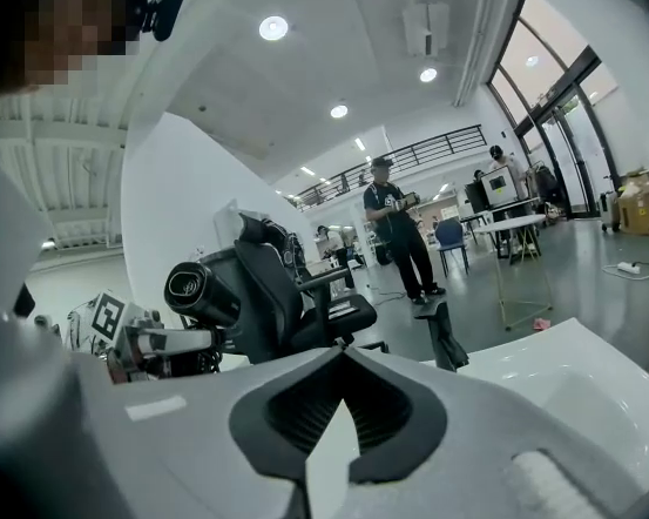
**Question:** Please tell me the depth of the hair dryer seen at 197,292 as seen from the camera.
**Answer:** 196 mm

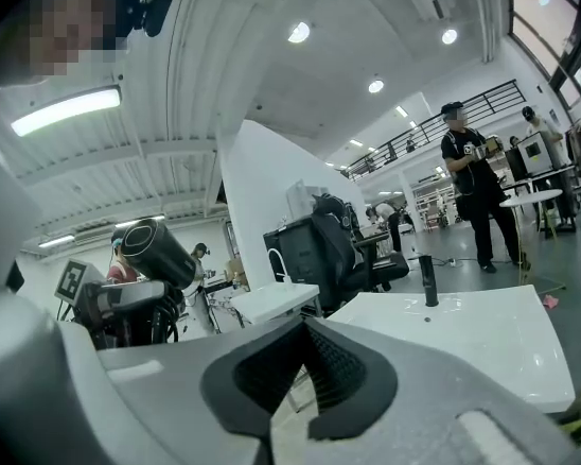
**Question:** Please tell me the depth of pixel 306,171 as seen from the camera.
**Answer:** 3486 mm

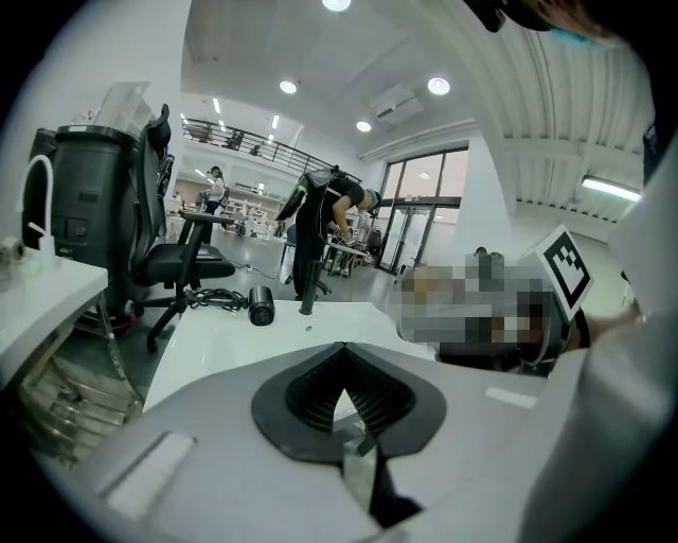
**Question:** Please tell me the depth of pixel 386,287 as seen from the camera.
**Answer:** 3222 mm

